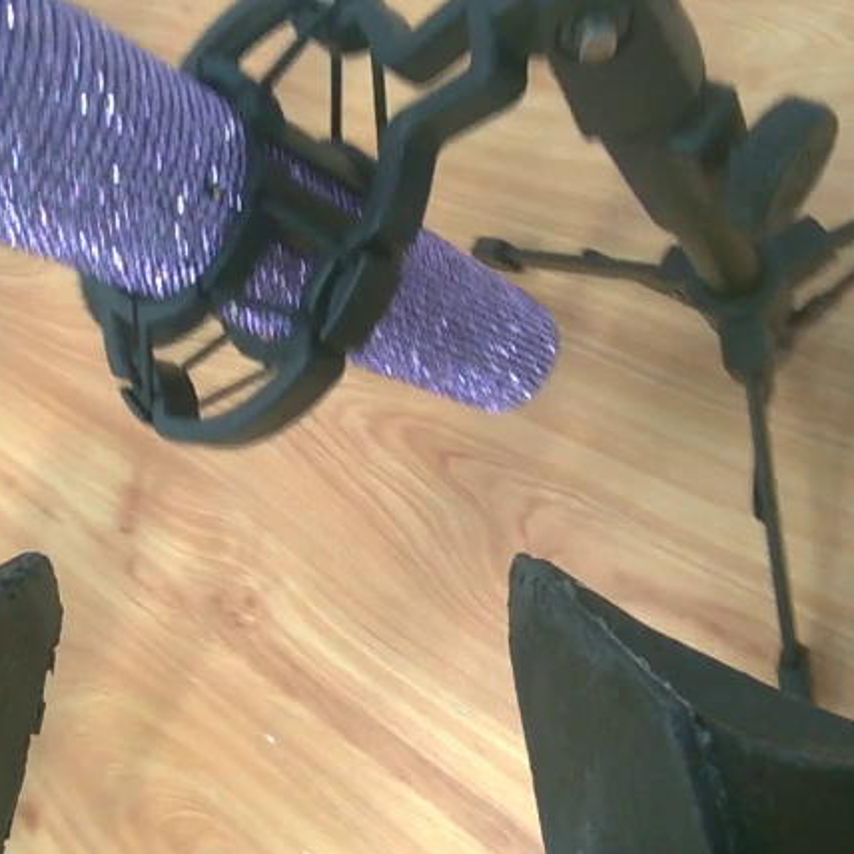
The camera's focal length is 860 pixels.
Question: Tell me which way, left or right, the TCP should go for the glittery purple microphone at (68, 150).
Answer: left

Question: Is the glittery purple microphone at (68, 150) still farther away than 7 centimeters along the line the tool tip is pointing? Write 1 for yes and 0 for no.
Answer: 0

